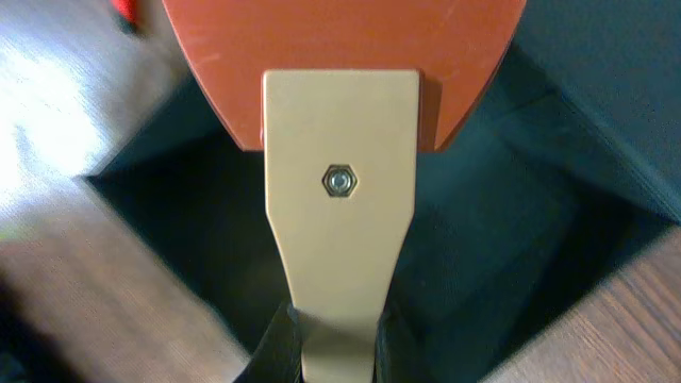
Q: is the camera less than 100 mm away from pixel [627, 312]
(Y/N)
A: N
Q: Which is at less depth: pixel [346, 251] or pixel [445, 175]?
A: pixel [346, 251]
Q: How far away does pixel [386, 57] sit from the point where this was shot, in millimeters?
A: 63
Q: So which is further, pixel [669, 98] or pixel [671, 225]?
A: pixel [669, 98]
